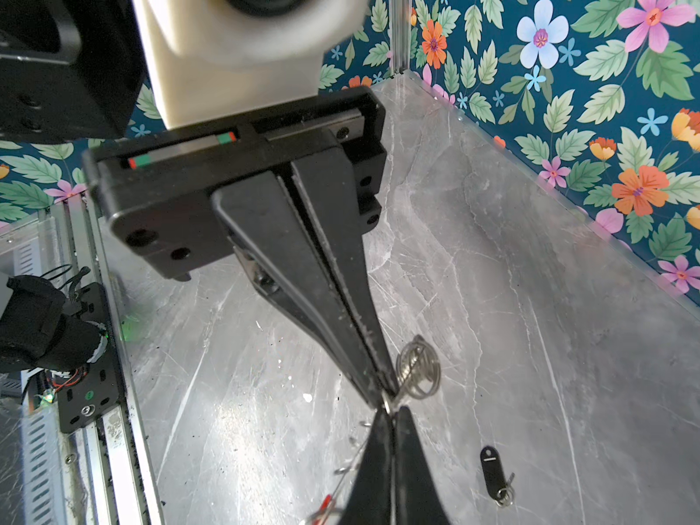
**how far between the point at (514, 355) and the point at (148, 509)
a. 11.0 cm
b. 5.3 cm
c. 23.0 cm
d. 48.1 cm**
d

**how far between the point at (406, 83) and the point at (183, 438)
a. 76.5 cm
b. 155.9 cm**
a

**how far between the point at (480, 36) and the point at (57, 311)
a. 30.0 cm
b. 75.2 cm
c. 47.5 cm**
b

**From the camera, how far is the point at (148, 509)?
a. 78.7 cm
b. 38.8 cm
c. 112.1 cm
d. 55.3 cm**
b

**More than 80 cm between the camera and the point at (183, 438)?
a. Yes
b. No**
b

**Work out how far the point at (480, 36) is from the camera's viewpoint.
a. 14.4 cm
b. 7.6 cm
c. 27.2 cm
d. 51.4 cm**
d

